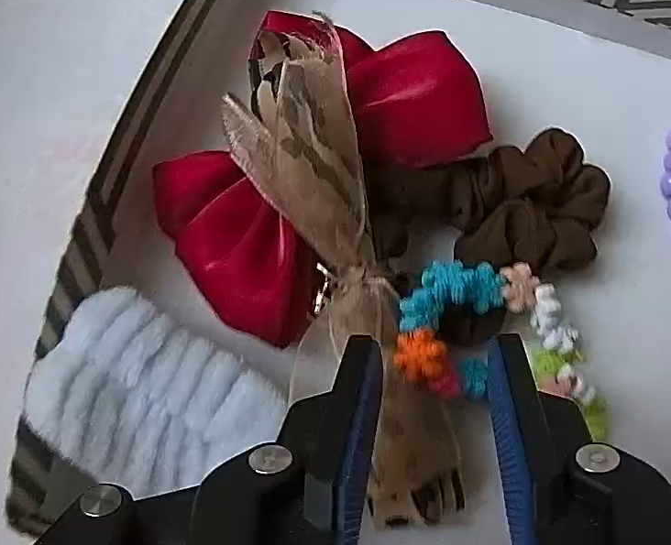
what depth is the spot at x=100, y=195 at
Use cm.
15.5 cm
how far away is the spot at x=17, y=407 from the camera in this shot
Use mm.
175 mm
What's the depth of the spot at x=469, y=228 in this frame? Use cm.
16.0 cm
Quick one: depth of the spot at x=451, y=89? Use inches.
6.2 in
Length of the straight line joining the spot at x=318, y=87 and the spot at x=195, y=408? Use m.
0.086 m
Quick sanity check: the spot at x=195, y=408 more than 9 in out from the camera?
no
